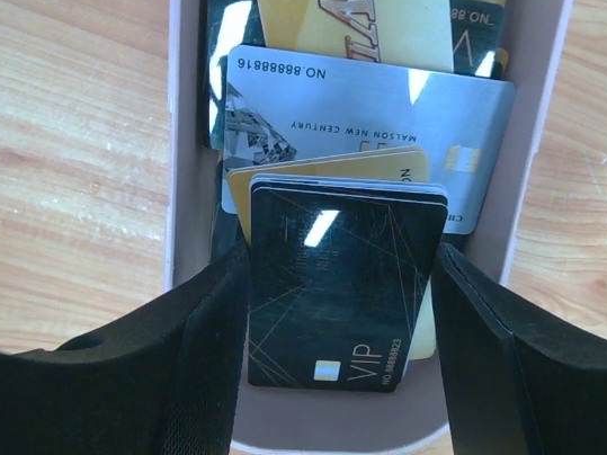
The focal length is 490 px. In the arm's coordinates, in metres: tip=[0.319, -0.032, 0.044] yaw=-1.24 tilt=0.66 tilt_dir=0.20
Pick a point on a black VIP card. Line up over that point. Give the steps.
Black VIP card: pixel (344, 275)
Spot straight below the gripper: (348, 250)
Offset right in the image ≈ -0.002 m
Offset up in the image ≈ -0.006 m
Image right, in the arm's axes = (cos(yaw), sin(yaw)) = (cos(-1.24), sin(-1.24)) = (0.325, -0.946)
Image up, in the arm's axes = (-sin(yaw), cos(yaw)) = (0.946, 0.325)
Move = offset right · image right + offset up · image up = -0.002 · (0.325, -0.946) + (-0.006) · (0.946, 0.325) = (-0.006, 0.000) m
New position = tip + move = (0.319, -0.032) + (-0.006, 0.000) = (0.313, -0.032) m
Distance to move = √((-0.006)² + 0.000²) = 0.006 m
Lined up before the move (within 0.02 m)? 0.006 < 0.02, so yes
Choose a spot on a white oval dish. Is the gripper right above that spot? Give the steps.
White oval dish: pixel (186, 140)
Spot straight below the gripper: (348, 250)
Offset right in the image ≈ -0.046 m
Offset up in the image ≈ 0.034 m
Image right, in the arm's axes = (cos(yaw), sin(yaw)) = (cos(-1.24), sin(-1.24)) = (0.325, -0.946)
Image up, in the arm's axes = (-sin(yaw), cos(yaw)) = (0.946, 0.325)
Move = offset right · image right + offset up · image up = -0.046 · (0.325, -0.946) + 0.034 · (0.946, 0.325) = (0.017, 0.055) m
New position = tip + move = (0.319, -0.032) + (0.017, 0.055) = (0.336, 0.023) m
Distance to move = √(0.017² + 0.055²) = 0.058 m
Lined up (within 0.02 m)? 0.058 ≥ 0.02, so no
